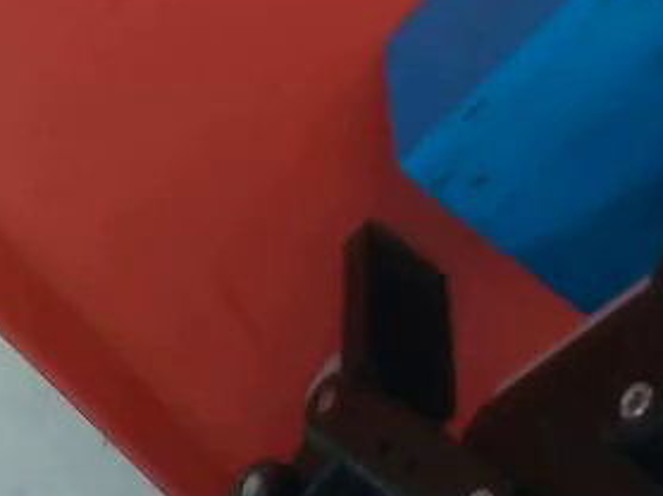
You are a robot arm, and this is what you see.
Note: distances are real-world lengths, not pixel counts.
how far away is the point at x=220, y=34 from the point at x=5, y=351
9.0 cm.
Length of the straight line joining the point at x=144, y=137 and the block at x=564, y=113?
10.1 cm.
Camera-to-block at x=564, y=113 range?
21.6 cm.
